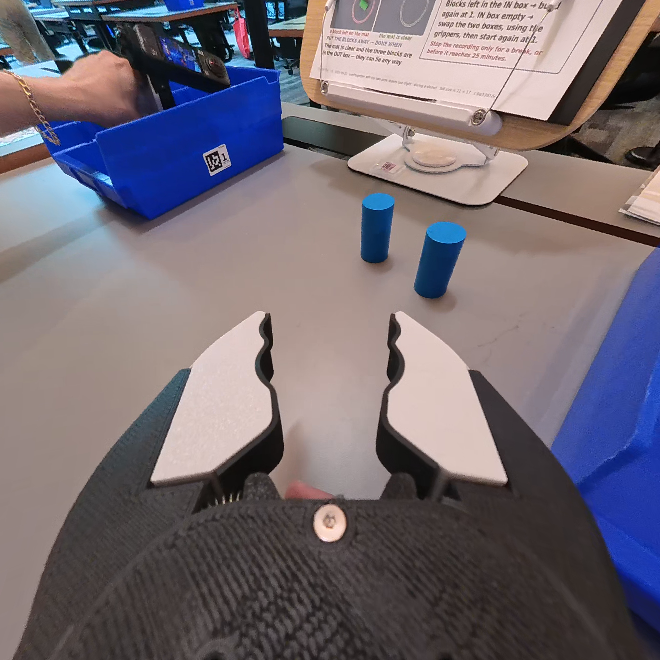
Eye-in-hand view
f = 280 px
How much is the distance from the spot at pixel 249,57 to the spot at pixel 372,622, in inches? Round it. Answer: 255 in.
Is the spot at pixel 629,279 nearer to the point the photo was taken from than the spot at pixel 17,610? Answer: Nope.
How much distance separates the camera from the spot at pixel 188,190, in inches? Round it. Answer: 16 in.
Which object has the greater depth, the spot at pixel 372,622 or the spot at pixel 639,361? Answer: The spot at pixel 639,361.
